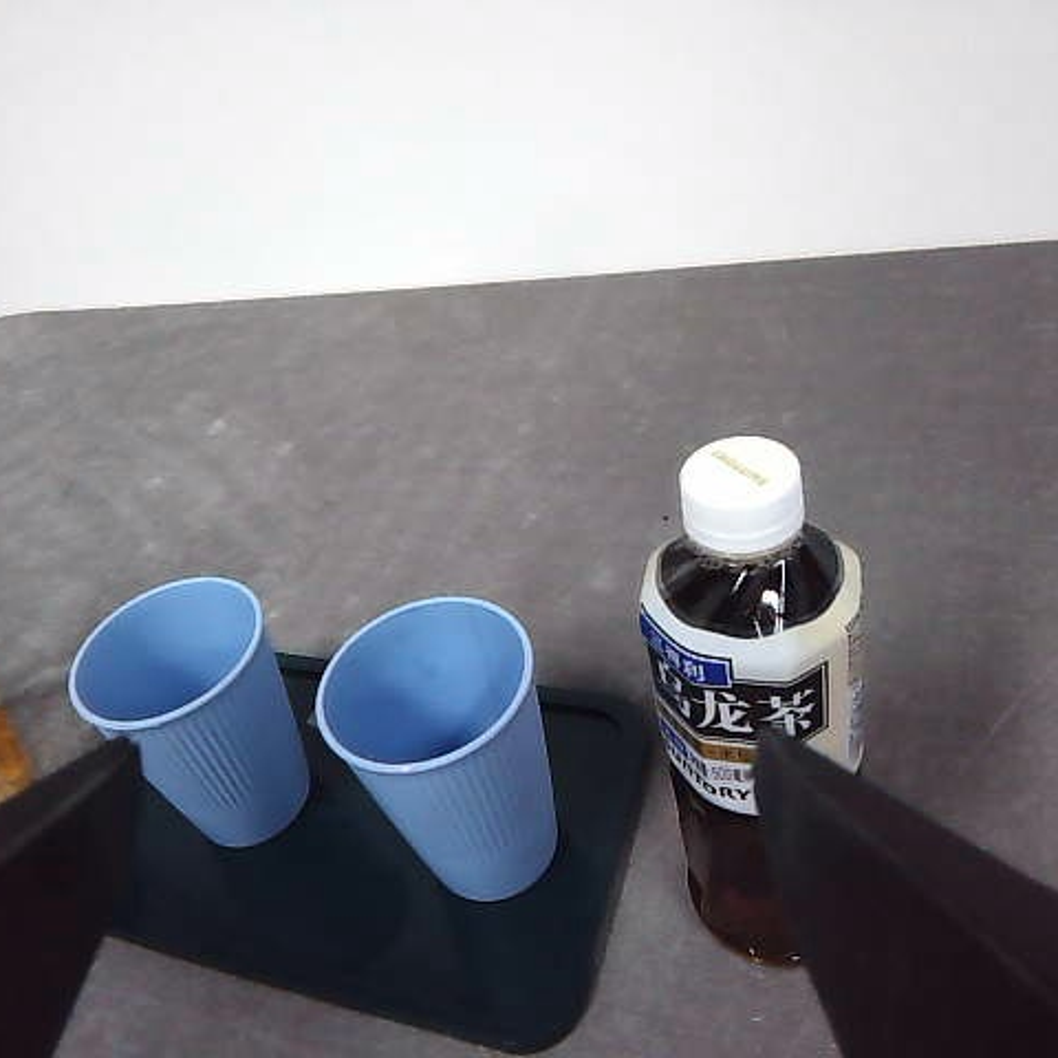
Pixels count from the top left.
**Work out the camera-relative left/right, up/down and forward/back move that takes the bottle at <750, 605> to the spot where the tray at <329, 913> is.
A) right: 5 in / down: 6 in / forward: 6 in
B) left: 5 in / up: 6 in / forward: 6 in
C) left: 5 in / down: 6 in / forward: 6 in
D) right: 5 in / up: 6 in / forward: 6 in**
C) left: 5 in / down: 6 in / forward: 6 in

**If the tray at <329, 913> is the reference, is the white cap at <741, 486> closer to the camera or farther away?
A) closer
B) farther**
A) closer

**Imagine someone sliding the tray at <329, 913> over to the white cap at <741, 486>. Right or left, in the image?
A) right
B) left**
A) right

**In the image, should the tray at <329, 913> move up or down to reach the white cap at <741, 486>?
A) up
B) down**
A) up

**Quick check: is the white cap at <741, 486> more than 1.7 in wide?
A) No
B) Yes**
A) No

